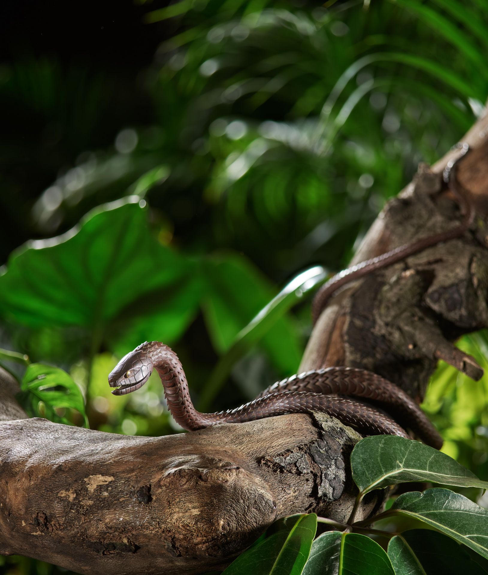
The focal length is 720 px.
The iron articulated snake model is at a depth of 33.5 inches.
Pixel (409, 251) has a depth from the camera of 39.0 inches.
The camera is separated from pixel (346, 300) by 39.4 inches.
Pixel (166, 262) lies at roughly 48.3 inches from the camera.
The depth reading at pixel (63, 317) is 48.9 inches.
